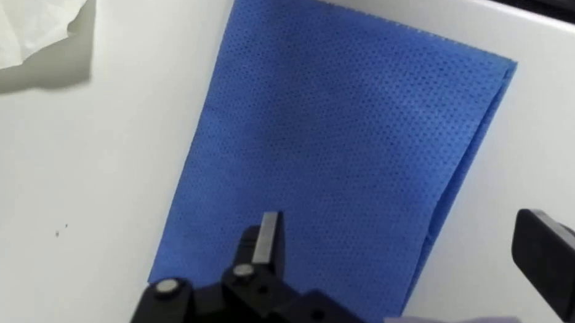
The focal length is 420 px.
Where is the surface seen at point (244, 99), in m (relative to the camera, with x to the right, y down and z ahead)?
(-0.030, -0.044, 0.301)

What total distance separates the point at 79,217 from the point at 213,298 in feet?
1.141

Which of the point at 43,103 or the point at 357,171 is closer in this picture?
the point at 357,171

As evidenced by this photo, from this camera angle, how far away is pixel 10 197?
479mm

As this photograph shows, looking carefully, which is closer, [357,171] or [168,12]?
[357,171]

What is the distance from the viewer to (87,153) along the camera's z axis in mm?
406

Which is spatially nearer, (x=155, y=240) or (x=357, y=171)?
(x=357, y=171)

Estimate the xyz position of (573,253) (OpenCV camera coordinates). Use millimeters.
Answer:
(83, 27, 116)

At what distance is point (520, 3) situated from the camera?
0.993m

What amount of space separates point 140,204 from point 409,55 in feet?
0.834

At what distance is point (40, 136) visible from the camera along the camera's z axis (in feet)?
1.466

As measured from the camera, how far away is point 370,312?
0.254 meters

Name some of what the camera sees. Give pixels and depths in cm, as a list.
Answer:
- blue placemat (332,125): 26.6 cm

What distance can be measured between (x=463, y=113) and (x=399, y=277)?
0.100 m

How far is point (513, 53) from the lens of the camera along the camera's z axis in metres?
0.215

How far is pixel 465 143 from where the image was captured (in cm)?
22.3

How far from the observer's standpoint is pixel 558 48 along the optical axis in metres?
0.204

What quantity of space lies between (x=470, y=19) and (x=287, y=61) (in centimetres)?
11.6
